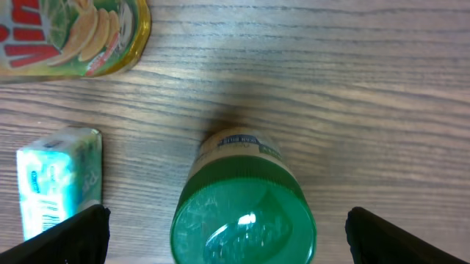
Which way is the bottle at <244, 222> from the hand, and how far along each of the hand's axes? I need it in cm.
Right by 0.5 cm, down by 0.4 cm and forward by 0.2 cm.
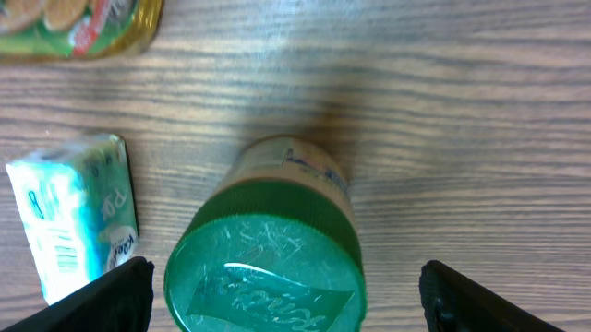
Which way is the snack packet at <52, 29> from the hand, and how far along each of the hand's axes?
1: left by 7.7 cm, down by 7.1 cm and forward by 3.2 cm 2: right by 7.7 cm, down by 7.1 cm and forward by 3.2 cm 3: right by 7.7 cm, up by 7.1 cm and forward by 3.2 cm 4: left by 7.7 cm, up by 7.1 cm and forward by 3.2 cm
4
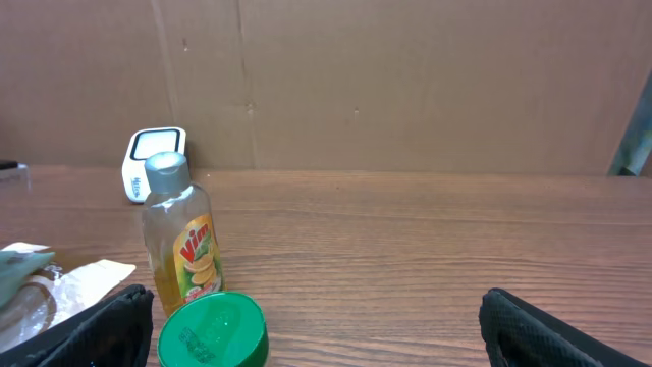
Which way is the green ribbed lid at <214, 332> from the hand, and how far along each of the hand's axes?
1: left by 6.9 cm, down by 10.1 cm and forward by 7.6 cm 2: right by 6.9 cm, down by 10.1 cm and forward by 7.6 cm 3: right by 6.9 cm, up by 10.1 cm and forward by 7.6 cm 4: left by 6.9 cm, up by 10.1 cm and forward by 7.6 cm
1
